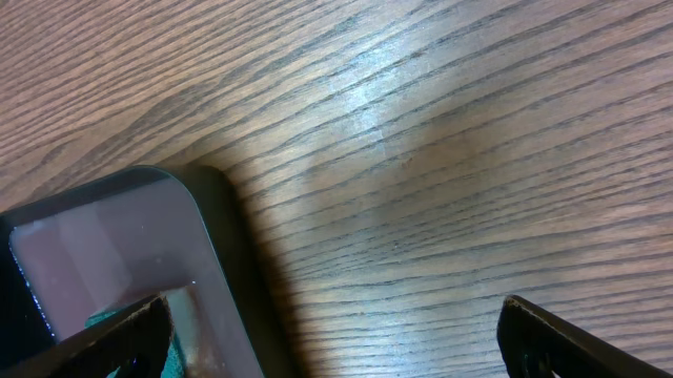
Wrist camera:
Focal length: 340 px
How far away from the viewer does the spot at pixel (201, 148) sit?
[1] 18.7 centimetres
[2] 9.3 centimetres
[1] 18.7 centimetres
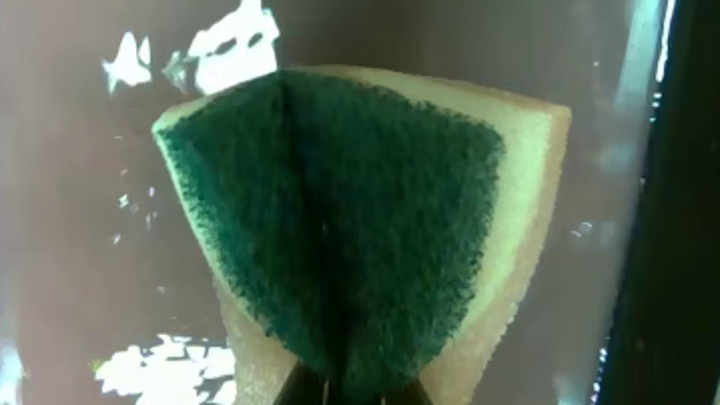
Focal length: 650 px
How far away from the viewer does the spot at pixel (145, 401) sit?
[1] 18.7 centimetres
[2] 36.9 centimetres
[1] 18.7 centimetres
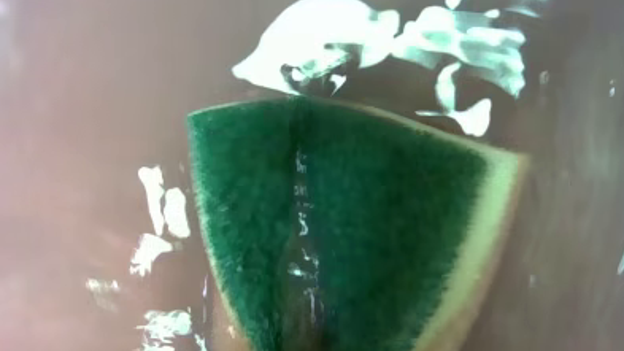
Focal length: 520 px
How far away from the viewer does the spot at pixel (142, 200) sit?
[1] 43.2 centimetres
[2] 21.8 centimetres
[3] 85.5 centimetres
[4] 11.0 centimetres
[4] 11.0 centimetres
